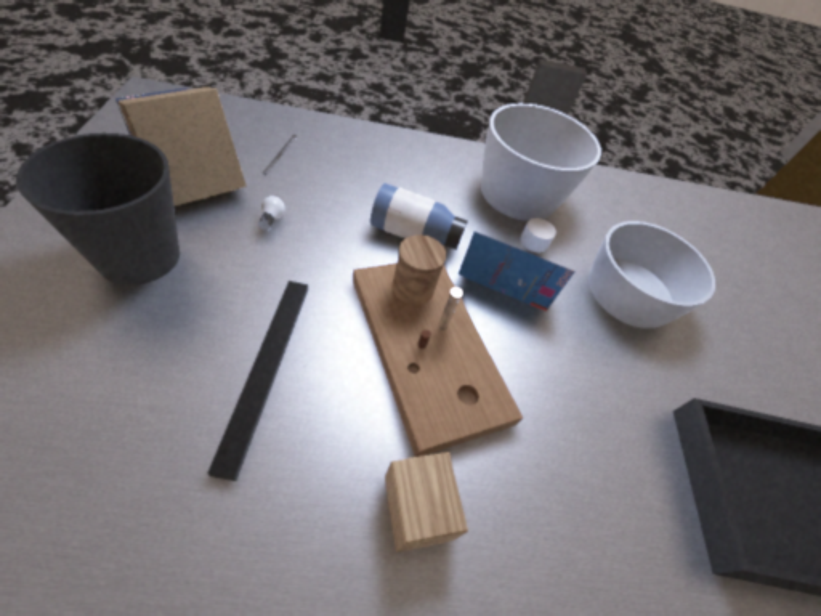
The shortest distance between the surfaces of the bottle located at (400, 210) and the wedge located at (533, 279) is 0.9 cm.
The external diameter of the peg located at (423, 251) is 3.7 cm.
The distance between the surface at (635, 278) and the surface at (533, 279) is 13.9 cm.
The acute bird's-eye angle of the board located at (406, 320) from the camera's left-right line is 70°.
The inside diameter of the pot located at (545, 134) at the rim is 11.2 cm.
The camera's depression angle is 52°.
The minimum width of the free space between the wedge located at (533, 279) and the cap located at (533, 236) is 3.7 cm.
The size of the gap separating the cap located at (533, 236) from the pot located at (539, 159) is 1.2 cm.
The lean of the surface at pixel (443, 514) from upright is 90°.
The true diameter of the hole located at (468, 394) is 1.7 cm.
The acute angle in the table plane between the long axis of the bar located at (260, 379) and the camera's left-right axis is 82°.
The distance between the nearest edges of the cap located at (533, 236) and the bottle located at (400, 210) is 6.7 cm.
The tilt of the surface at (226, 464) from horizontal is 0°.
